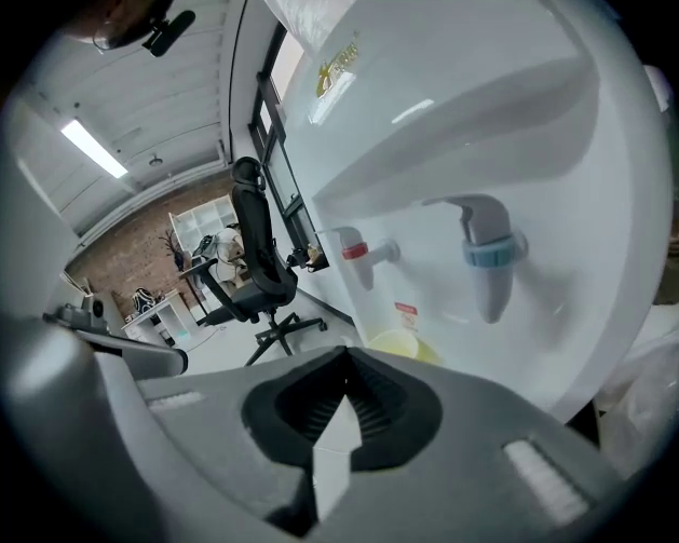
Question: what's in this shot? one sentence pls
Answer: A fisheye view from a gripper facing a white water dispenser with red and blue marked taps, with a black office chair and shelves in the room behind.

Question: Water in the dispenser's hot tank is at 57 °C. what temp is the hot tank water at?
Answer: The hot tank water is at 57 °C.

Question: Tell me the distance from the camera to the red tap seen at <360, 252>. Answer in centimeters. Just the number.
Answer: 14.1

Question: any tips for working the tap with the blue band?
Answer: Press the lever gently, cup underneath.

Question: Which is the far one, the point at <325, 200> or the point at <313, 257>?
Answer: point at <313, 257>

